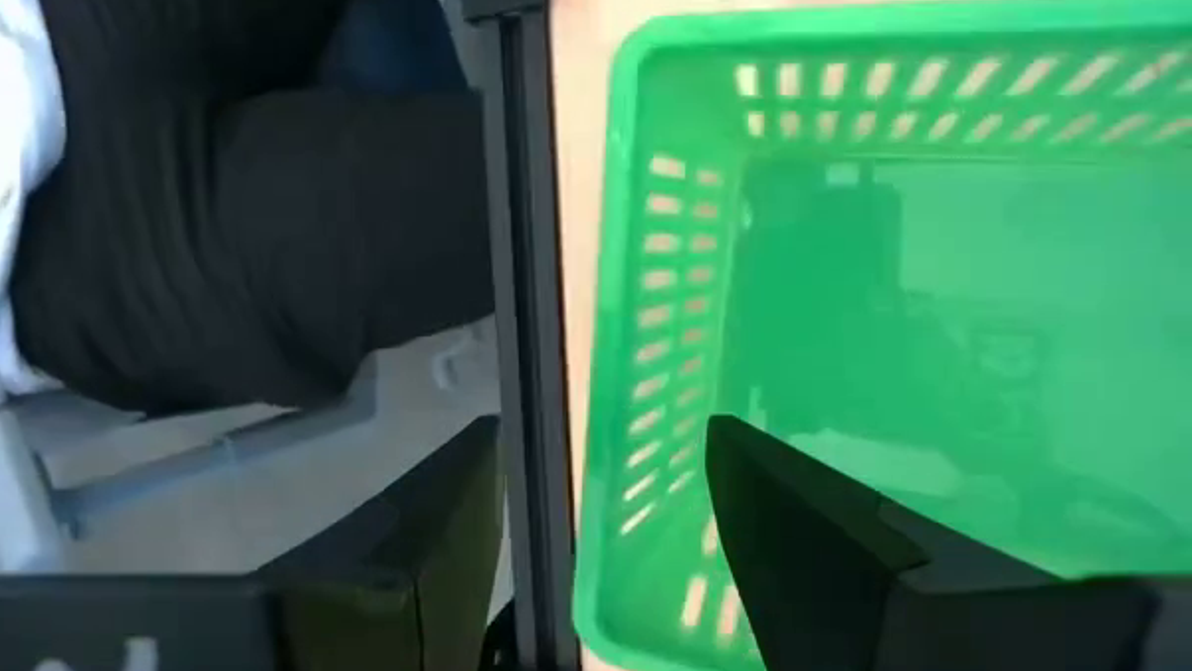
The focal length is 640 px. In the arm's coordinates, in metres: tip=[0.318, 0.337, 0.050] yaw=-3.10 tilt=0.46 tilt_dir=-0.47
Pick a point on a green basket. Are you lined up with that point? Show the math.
Green basket: at (895, 268)
Going straight down, the gripper lands at: (622, 429)
Error right in the picture ~ 0.045 m
Error up in the picture ~ 0.027 m
Picture right, in the arm's axes = (cos(yaw), sin(yaw)) = (cos(-3.10), sin(-3.10)) = (-0.999, -0.042)
Picture up, in the arm's axes = (-sin(yaw), cos(yaw)) = (0.042, -0.999)
Move = error right * picture right + error up * picture up = 0.045 * (-0.999, -0.042) + 0.027 * (0.042, -0.999) = (-0.044, -0.029) m
Goal = tip + move = (0.318, 0.337) + (-0.044, -0.029) = (0.274, 0.308) m
Length of the move = sqrt((-0.044)**2 + (-0.029)**2) = 0.053 m
Lined up (within 0.02 m)? 0.053 >= 0.02, so no
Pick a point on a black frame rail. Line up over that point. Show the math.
Black frame rail: at (529, 392)
Going straight down, the gripper lands at: (622, 429)
Error right in the picture ~ -0.040 m
Error up in the picture ~ -0.007 m, ignoring height (the point only appears above the landing spot because of the viewpoint)
Picture right, in the arm's axes = (cos(yaw), sin(yaw)) = (cos(-3.10), sin(-3.10)) = (-0.999, -0.042)
Picture up, in the arm's axes = (-sin(yaw), cos(yaw)) = (0.042, -0.999)
Move = error right * picture right + error up * picture up = -0.040 * (-0.999, -0.042) + (-0.007) * (0.042, -0.999) = (0.040, 0.009) m
Goal = tip + move = (0.318, 0.337) + (0.040, 0.009) = (0.358, 0.346) m
Length of the move = sqrt(0.040**2 + 0.009**2) = 0.041 m
Lined up before moving (within 0.02 m)? 0.041 >= 0.02, so no
